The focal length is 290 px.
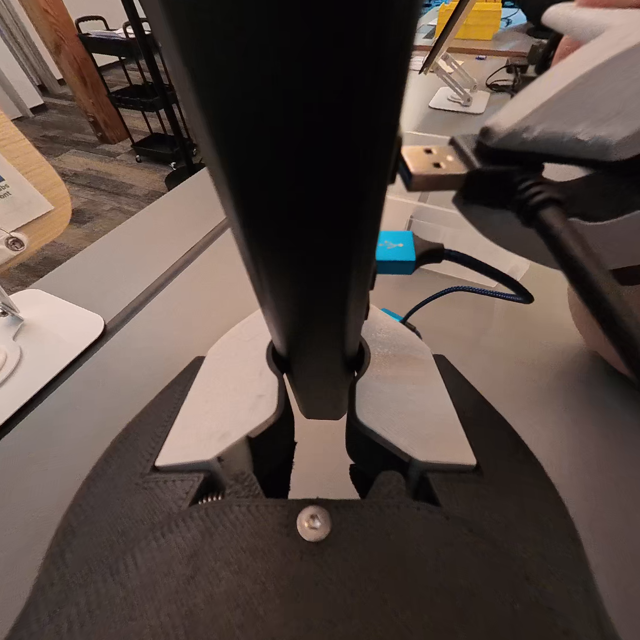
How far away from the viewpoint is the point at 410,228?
375 mm

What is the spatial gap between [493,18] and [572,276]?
2.021 m

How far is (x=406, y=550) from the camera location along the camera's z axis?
0.151 feet

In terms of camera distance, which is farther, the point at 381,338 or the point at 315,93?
the point at 381,338

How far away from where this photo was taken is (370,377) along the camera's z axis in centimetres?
8.4

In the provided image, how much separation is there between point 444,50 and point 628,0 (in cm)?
110.1

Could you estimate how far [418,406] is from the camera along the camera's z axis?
0.075 metres

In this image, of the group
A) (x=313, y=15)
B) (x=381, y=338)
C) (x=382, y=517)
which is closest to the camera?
(x=313, y=15)

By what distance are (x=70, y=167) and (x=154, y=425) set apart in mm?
3023

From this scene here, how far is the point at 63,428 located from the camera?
0.288m

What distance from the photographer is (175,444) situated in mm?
67

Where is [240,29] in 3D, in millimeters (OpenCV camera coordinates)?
(-8, -28, 29)

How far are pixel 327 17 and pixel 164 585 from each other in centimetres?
7.4

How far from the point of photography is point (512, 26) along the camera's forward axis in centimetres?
158.3

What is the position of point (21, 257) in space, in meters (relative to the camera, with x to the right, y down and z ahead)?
(-0.267, -0.056, 0.262)

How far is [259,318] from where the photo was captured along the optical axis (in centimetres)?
11.2

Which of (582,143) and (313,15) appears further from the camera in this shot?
(582,143)

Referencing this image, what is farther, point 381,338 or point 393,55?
point 381,338

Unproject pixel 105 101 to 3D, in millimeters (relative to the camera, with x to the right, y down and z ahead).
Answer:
(-1660, -1691, 2270)

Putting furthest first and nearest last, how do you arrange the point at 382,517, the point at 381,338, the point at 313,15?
1. the point at 381,338
2. the point at 382,517
3. the point at 313,15

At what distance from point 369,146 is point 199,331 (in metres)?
0.360

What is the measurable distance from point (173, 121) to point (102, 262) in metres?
1.690

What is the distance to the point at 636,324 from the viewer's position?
48mm
